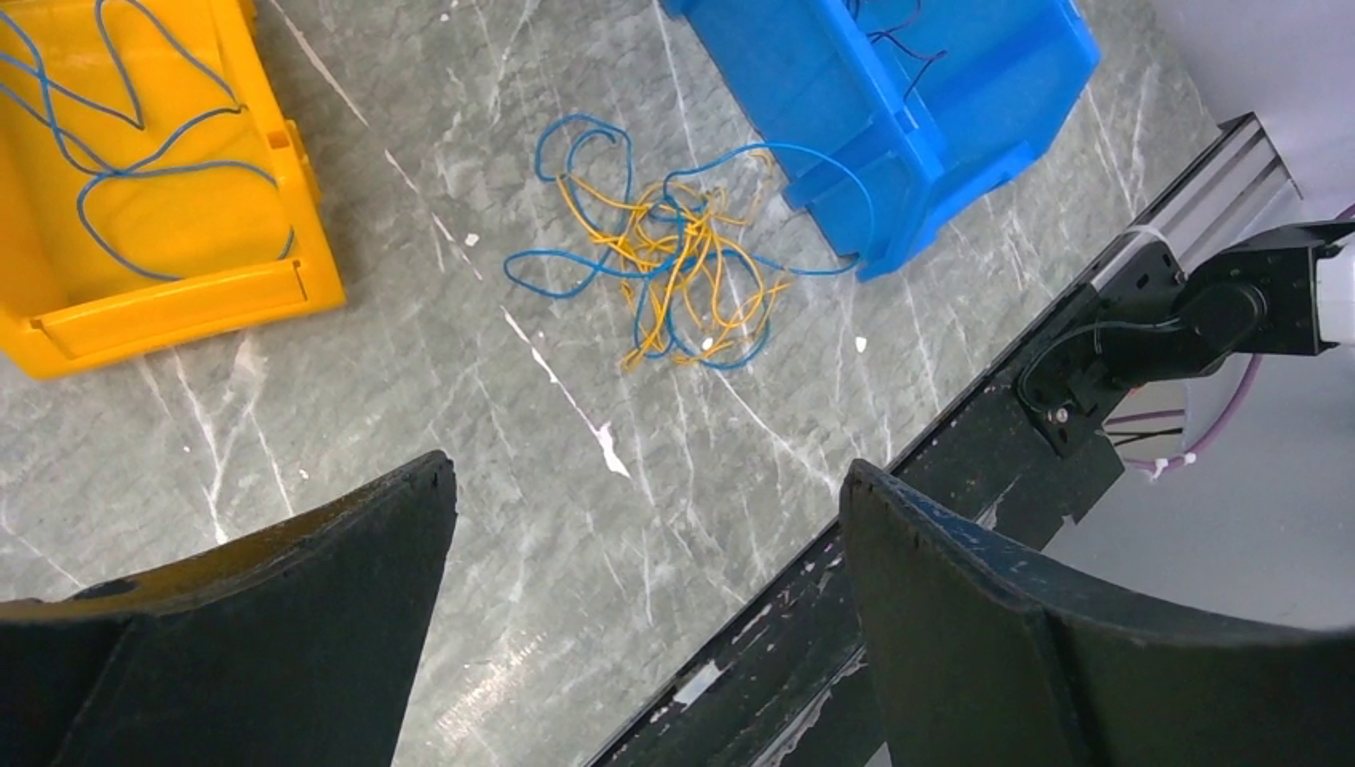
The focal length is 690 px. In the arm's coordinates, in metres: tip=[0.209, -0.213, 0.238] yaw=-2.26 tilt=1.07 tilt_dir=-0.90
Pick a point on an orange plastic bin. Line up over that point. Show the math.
Orange plastic bin: at (205, 224)
Going straight down, the gripper lands at: (508, 479)
Offset right in the image: about -0.145 m
Offset up in the image: about 0.115 m
Image right, in the arm's axes = (cos(yaw), sin(yaw)) = (cos(-2.26), sin(-2.26)) = (-0.636, -0.772)
Image up, in the arm's axes = (-sin(yaw), cos(yaw)) = (0.772, -0.636)
Move = offset right * image right + offset up * image up = -0.145 * (-0.636, -0.772) + 0.115 * (0.772, -0.636) = (0.181, 0.039) m
Goal = tip + move = (0.209, -0.213) + (0.181, 0.039) = (0.390, -0.174) m
Length of the move = sqrt(0.181^2 + 0.039^2) = 0.185 m
Lined up already (within 0.02 m)? 0.185 >= 0.02, so no
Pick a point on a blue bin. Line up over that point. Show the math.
Blue bin: at (933, 168)
Going straight down, the gripper lands at: (508, 479)
Offset right in the image: about 0.178 m
Offset up in the image: about 0.150 m
Image right, in the arm's axes = (cos(yaw), sin(yaw)) = (cos(-2.26), sin(-2.26)) = (-0.636, -0.772)
Image up, in the arm's axes = (-sin(yaw), cos(yaw)) = (0.772, -0.636)
Move = offset right * image right + offset up * image up = 0.178 * (-0.636, -0.772) + 0.150 * (0.772, -0.636) = (0.003, -0.233) m
Goal = tip + move = (0.209, -0.213) + (0.003, -0.233) = (0.212, -0.446) m
Length of the move = sqrt(0.003^2 + (-0.233)^2) = 0.233 m
Lined up already (within 0.02 m)? 0.233 >= 0.02, so no
